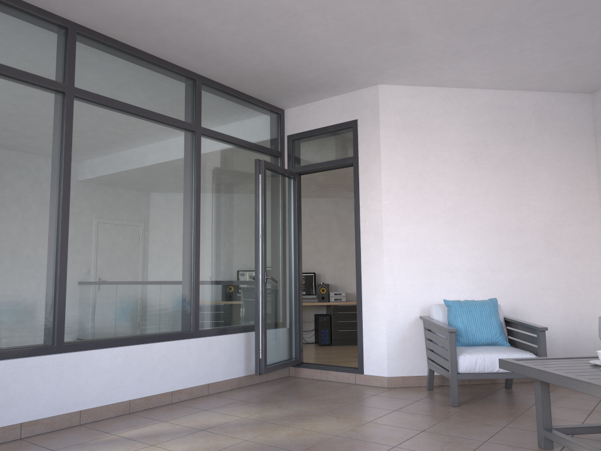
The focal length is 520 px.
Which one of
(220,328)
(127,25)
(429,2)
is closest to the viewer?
(429,2)

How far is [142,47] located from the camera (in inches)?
168

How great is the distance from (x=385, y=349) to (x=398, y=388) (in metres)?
0.36

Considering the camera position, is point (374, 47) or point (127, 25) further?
point (374, 47)

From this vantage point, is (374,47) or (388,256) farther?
(388,256)

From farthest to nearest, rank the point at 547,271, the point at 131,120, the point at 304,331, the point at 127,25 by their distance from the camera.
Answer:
the point at 304,331, the point at 547,271, the point at 131,120, the point at 127,25

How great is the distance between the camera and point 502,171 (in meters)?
5.19

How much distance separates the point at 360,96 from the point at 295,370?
9.49 feet

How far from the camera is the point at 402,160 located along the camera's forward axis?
16.6 feet

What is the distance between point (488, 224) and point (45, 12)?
419 centimetres

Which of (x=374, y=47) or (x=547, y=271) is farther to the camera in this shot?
(x=547, y=271)

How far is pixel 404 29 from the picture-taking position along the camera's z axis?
4.02 m

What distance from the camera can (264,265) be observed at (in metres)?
4.88

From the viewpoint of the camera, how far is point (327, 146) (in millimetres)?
5457

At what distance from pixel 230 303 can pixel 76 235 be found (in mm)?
1663

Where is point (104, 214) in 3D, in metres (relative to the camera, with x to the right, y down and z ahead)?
(-1.49, -0.09, 3.96)

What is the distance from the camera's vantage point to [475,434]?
3.27 m

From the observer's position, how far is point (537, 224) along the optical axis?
518 cm

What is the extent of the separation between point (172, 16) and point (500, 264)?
3688 mm

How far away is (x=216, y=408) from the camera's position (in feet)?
13.3

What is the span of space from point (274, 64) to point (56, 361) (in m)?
2.96

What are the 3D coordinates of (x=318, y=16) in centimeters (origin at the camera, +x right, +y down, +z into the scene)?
(14, -153, 382)

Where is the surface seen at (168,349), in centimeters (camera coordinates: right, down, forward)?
(-108, 102, 426)
